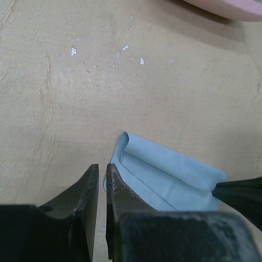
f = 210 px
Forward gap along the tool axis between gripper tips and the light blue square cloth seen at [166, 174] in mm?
30 millimetres

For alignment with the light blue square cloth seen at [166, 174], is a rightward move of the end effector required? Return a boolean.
true

